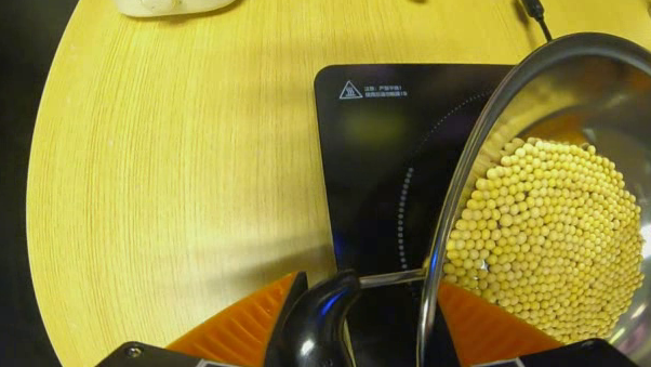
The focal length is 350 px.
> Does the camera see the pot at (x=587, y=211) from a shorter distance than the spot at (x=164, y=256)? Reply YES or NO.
YES
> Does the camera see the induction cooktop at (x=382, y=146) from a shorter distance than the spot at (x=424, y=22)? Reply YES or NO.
YES
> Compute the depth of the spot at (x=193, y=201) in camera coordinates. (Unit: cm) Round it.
roughly 22cm
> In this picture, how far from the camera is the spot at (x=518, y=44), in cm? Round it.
roughly 28cm
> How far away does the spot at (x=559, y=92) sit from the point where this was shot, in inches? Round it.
roughly 6in
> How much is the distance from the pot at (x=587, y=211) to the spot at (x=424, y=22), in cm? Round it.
roughly 23cm
